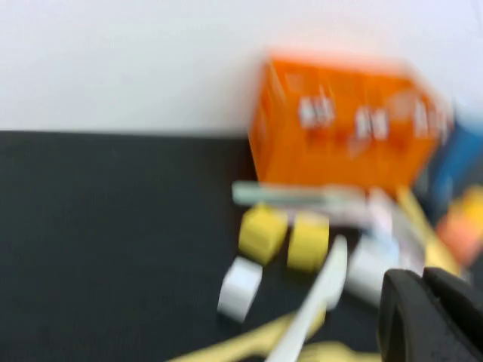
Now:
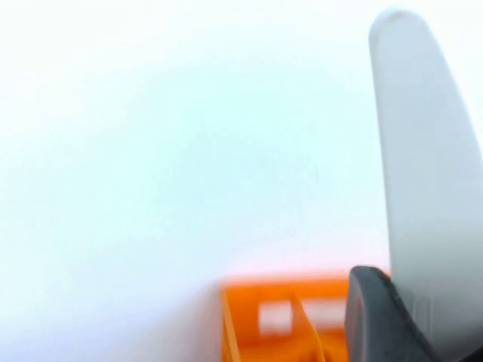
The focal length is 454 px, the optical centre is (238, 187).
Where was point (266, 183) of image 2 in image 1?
out of view
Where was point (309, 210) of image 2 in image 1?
out of view
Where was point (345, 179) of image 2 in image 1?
out of view
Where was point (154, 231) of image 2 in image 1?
out of view
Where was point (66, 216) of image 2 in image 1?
out of view
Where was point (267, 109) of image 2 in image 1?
out of view
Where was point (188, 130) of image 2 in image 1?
out of view
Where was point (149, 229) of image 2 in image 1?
out of view
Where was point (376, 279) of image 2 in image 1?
on the gripper
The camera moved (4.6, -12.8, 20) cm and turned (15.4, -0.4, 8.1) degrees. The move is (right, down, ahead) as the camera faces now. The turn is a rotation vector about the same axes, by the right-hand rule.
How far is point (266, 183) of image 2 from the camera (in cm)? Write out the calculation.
In image 1: out of view, so can't triangulate
Estimated depth ~ 46.7 cm
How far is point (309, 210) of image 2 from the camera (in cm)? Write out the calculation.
In image 1: out of view, so can't triangulate
Estimated depth ~ 47.8 cm
